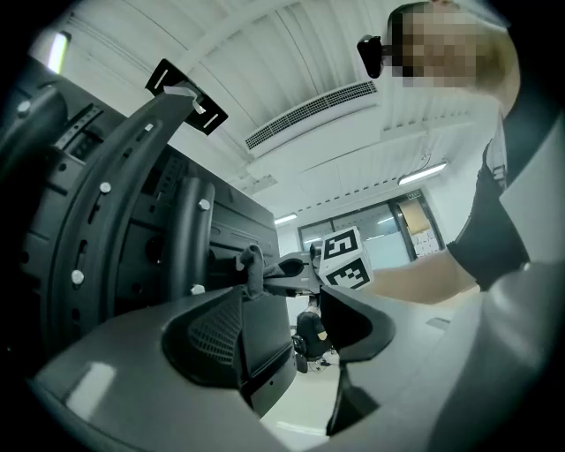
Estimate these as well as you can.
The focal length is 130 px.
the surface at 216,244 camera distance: 0.199 metres.
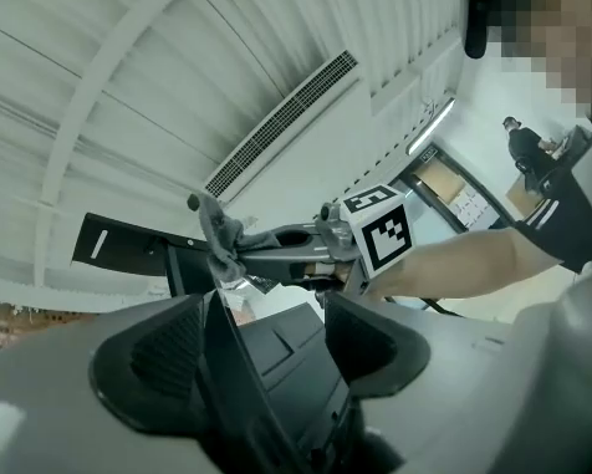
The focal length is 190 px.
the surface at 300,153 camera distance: 1.370 metres.
